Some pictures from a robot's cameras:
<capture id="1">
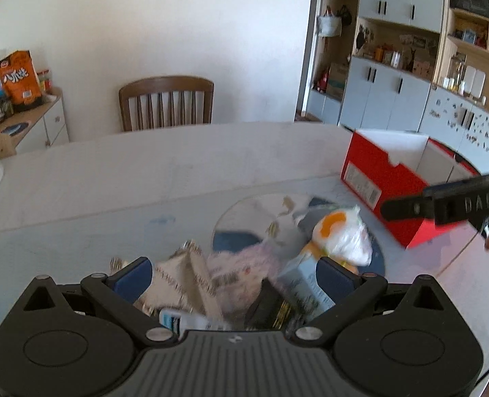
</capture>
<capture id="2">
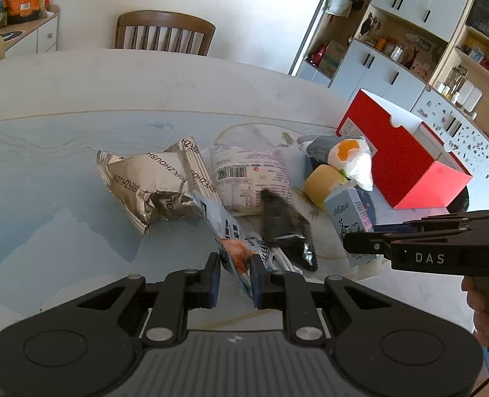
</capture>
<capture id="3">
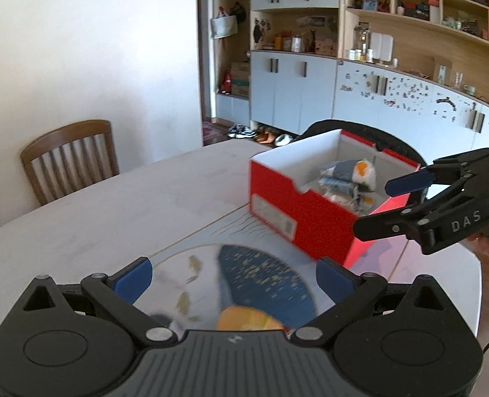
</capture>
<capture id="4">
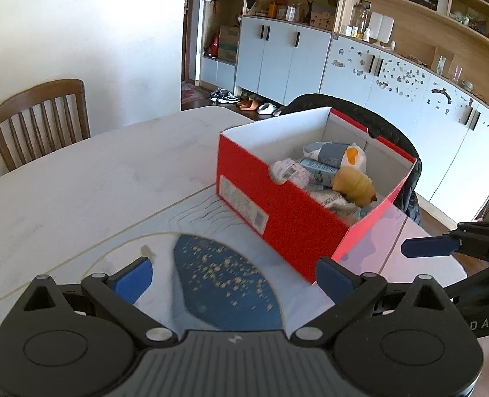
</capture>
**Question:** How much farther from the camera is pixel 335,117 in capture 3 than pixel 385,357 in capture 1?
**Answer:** 200.8 cm.

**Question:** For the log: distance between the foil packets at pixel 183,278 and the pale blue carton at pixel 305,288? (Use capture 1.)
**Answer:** About 11.8 cm.

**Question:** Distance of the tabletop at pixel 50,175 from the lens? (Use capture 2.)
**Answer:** About 20.1 cm.

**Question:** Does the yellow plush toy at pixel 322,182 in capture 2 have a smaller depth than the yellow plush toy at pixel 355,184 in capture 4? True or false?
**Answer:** True.

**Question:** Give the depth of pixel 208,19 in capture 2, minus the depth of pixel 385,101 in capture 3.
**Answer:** -64.8 cm.

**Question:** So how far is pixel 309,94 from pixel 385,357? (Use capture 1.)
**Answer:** About 341.1 cm.

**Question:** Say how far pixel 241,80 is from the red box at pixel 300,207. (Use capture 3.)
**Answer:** About 268.2 cm.

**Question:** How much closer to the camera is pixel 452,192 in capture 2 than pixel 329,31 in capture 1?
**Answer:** 206.2 cm.

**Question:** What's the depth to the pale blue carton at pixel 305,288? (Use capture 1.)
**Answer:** About 22.5 cm.

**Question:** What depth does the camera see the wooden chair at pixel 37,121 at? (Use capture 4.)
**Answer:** About 79.6 cm.

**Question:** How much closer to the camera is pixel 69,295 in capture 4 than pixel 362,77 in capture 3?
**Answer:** 163.2 cm.

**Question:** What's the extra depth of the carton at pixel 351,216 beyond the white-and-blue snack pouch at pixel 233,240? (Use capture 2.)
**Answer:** About 7.0 cm.

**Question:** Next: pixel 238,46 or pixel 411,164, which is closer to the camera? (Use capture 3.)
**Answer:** Pixel 411,164.

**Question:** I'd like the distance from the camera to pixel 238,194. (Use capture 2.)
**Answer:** About 22.4 cm.

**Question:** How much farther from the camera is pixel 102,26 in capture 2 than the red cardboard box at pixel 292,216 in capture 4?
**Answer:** 53.2 cm.

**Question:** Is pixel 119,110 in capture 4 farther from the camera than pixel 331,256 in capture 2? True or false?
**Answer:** True.

